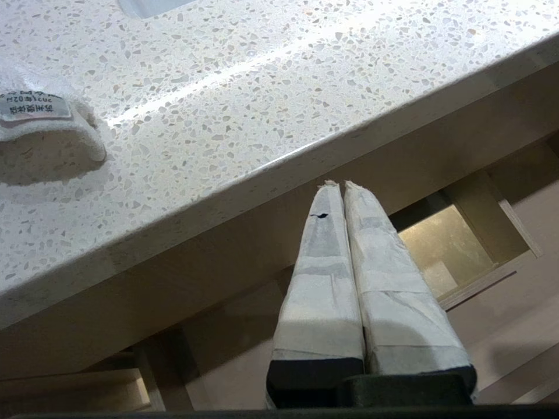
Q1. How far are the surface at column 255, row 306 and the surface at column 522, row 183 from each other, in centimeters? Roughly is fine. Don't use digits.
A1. sixty-three centimetres

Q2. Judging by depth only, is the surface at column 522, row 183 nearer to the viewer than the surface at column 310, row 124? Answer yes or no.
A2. no

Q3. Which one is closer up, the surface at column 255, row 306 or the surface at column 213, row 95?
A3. the surface at column 213, row 95

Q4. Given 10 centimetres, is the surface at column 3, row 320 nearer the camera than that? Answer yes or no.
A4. no

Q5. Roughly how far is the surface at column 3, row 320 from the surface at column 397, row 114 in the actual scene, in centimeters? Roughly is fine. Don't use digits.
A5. twenty-four centimetres

